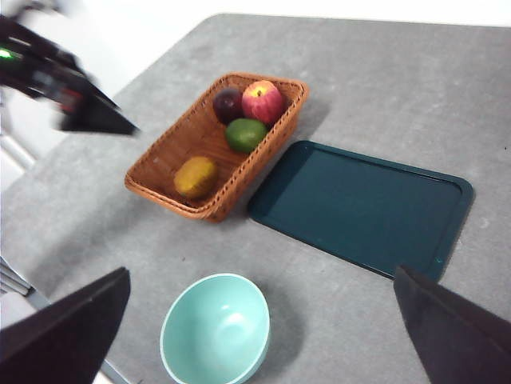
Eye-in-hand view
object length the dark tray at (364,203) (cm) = 27.0
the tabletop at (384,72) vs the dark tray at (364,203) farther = tabletop
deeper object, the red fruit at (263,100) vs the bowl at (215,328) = red fruit
